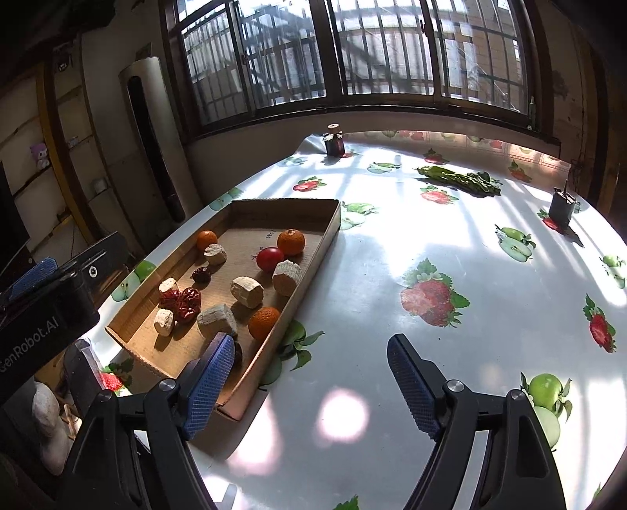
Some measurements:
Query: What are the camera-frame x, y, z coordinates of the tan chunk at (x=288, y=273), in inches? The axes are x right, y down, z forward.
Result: [-0.8, 0.1, 9.3]
